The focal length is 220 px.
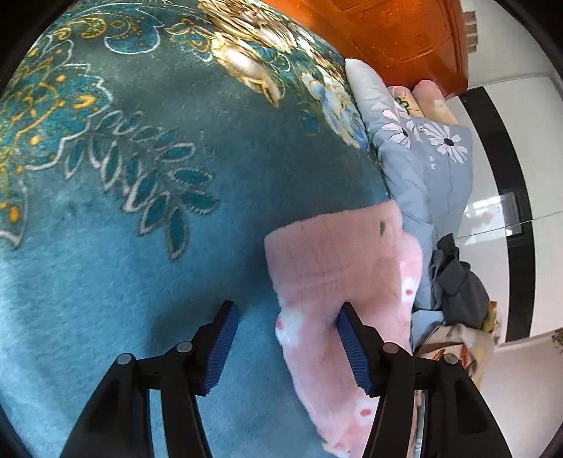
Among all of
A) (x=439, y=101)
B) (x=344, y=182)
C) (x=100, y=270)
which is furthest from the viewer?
(x=439, y=101)

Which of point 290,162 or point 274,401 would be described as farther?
point 290,162

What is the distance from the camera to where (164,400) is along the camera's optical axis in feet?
0.155

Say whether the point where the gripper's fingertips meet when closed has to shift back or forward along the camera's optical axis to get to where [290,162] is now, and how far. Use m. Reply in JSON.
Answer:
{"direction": "forward", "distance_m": 0.057}

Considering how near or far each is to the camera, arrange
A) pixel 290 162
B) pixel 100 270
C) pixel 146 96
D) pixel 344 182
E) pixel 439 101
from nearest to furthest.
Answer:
pixel 100 270
pixel 146 96
pixel 290 162
pixel 344 182
pixel 439 101

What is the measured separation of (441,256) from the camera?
376mm

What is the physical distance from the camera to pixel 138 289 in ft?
0.281

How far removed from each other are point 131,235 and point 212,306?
2.27 inches

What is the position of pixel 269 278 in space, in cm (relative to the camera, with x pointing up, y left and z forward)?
(-2.1, 0.9, 14.6)

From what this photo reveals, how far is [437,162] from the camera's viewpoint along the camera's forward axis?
591mm

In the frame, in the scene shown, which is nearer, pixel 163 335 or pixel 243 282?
pixel 163 335

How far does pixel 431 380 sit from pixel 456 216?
99.0cm

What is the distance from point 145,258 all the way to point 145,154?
0.059 metres

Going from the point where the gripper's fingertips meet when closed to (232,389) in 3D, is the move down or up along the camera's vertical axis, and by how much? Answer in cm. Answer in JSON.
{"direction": "down", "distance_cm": 4.9}

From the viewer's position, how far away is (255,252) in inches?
5.57

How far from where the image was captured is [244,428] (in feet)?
0.340

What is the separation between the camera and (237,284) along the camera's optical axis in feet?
0.416

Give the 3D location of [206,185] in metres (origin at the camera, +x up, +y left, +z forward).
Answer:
(0.039, 0.047, 0.124)

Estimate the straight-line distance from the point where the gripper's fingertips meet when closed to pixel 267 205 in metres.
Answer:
0.072

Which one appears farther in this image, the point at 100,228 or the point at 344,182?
the point at 344,182

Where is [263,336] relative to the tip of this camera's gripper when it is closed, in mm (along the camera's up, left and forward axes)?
(-22, 13, 2)

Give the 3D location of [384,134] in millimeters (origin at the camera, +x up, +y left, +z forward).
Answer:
(226, -200, 358)

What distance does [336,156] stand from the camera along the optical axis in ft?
0.855

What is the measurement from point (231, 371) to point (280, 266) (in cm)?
7.0

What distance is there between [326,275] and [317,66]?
408 millimetres

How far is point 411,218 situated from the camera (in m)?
0.363

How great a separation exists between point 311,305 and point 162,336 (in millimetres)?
85
